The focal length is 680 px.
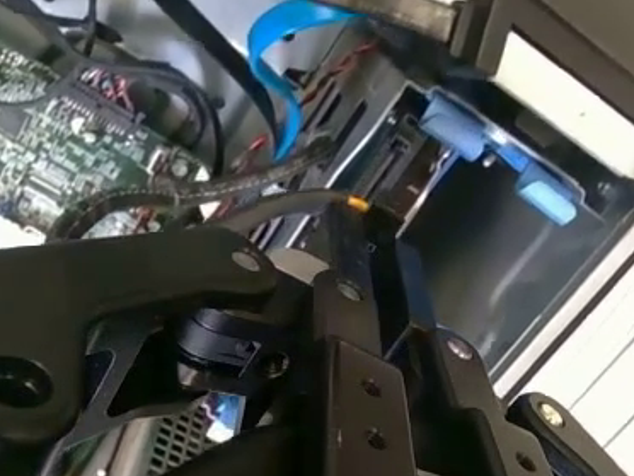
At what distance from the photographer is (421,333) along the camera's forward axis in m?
0.12

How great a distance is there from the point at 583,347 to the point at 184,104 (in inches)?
10.20

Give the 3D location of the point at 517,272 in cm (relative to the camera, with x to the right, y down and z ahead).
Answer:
(6.4, 1.1, 21.4)

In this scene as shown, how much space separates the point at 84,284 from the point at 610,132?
12.4cm

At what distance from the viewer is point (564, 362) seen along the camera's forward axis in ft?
1.27

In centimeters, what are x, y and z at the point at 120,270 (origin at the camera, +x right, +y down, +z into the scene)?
(-2.7, 0.5, 9.5)

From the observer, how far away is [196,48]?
0.30 meters

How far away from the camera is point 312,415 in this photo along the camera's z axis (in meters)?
0.09

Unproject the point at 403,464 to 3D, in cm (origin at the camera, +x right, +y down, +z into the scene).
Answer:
(1.1, 2.8, 8.1)

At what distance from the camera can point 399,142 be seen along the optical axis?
0.18 meters

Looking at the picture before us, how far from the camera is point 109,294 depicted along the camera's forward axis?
0.294 ft

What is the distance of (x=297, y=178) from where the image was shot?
20.7cm

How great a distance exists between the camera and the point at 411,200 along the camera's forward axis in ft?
0.60

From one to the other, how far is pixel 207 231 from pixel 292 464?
0.148ft

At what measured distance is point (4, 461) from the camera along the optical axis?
6.7 centimetres

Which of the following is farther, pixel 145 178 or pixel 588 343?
pixel 588 343

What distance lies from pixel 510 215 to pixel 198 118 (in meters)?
0.14

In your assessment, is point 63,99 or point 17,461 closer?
point 17,461

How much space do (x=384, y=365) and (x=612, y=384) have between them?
0.35 m

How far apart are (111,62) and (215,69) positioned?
4.4 cm

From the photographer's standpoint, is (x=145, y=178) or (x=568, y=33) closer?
(x=568, y=33)

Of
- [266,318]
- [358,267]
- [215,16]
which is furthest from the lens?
[215,16]

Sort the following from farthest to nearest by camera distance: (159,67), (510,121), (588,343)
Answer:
(588,343) > (159,67) > (510,121)
